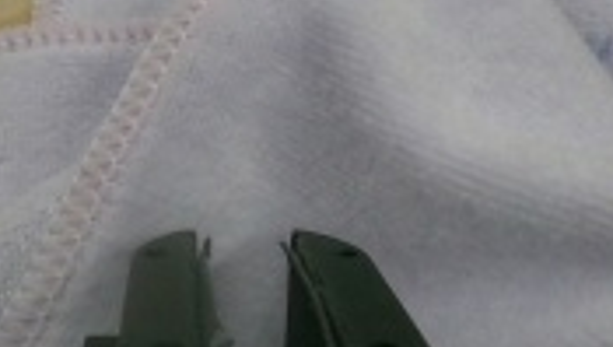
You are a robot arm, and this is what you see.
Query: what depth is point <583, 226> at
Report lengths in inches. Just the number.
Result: 4.4
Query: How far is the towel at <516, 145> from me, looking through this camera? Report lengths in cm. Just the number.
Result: 11.6
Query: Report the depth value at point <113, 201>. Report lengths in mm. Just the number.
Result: 97
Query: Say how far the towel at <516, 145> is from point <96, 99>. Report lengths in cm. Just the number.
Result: 6.2
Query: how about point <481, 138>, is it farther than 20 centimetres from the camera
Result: no
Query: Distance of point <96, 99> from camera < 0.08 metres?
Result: no
